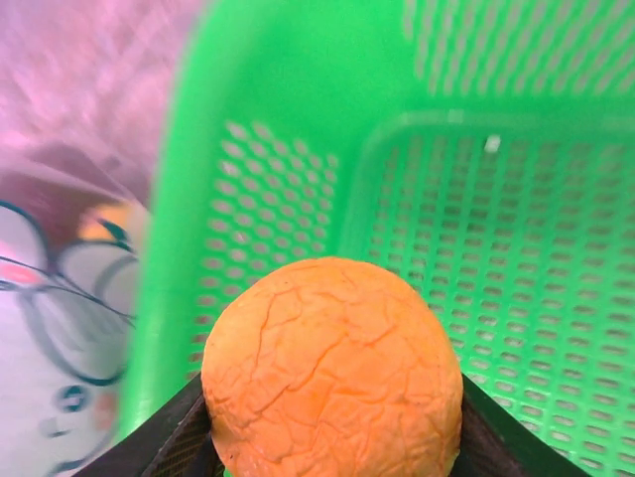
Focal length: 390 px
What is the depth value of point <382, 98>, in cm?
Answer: The camera is 17.8 centimetres from point <382, 98>.
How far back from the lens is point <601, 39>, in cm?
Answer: Point <601, 39> sits about 12.8 centimetres away.
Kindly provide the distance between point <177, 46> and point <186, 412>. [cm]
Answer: Straight line: 28.2 centimetres.
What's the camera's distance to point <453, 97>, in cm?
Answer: Estimated at 17.3 centimetres.
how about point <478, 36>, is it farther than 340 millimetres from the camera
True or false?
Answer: false
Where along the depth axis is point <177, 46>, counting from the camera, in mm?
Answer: Estimated at 277 millimetres.
